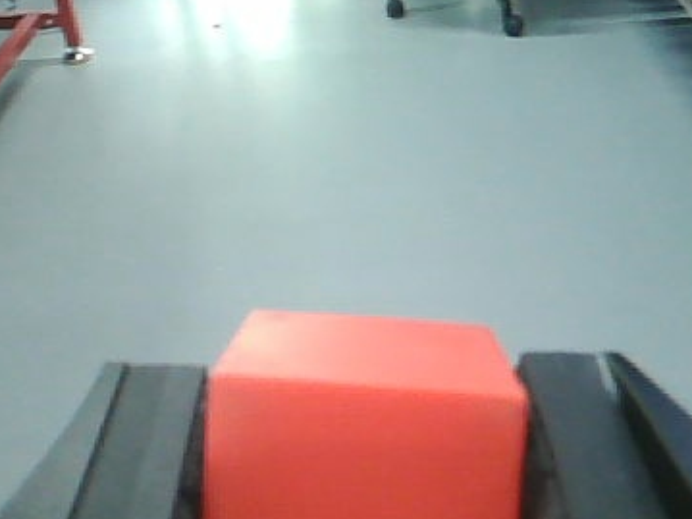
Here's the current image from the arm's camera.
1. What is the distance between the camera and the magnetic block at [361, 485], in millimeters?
approx. 96 mm
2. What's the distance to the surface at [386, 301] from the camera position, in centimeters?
approx. 171.3 cm
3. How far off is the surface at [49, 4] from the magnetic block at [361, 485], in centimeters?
approx. 322.0 cm
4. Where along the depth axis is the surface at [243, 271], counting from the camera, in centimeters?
approx. 181.7 cm
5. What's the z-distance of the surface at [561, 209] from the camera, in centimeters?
approx. 190.4 cm
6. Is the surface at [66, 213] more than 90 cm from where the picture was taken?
yes
